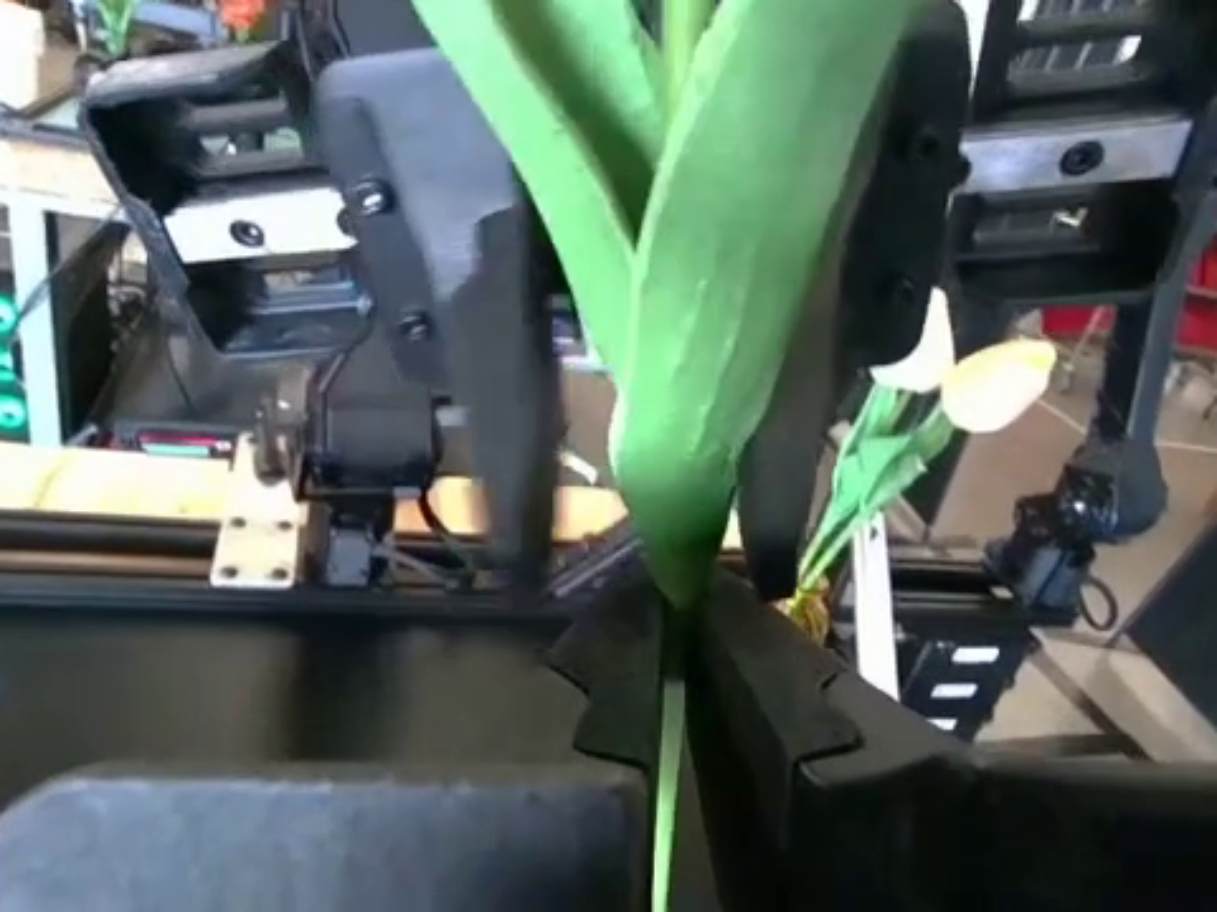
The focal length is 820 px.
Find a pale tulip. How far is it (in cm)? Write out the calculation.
Location: (995, 381)
Endpoints: (944, 412), (1056, 357)
Span in pixels = √((1056 - 944)² + (412 - 357)²) = 125 px
Real span ≈ 4.9 cm
Distance from the camera = focal length · real span / span in pixels = 820 · 4.9 / 125 = 32.1 cm
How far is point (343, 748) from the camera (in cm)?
45.4
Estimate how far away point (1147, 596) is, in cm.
244.1
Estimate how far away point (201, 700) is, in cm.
46.1
